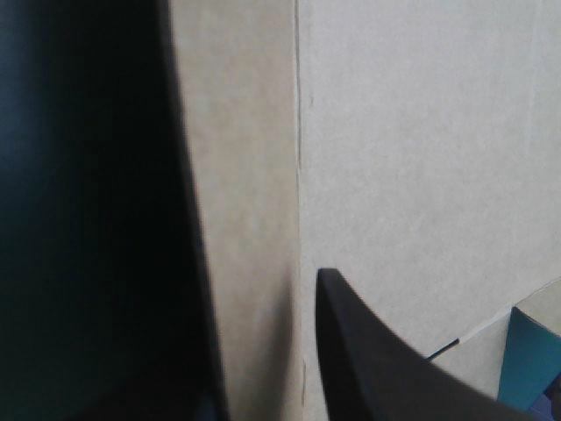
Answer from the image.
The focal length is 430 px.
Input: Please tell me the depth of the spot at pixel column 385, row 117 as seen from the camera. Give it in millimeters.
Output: 186 millimeters
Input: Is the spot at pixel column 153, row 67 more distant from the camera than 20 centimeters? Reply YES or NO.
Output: NO
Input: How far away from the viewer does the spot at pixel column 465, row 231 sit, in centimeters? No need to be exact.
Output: 24 centimeters
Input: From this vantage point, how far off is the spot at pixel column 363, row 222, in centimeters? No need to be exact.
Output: 19 centimeters
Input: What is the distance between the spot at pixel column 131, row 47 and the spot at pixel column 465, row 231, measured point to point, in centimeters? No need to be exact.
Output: 20 centimeters
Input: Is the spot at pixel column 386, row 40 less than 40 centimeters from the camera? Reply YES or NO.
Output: YES
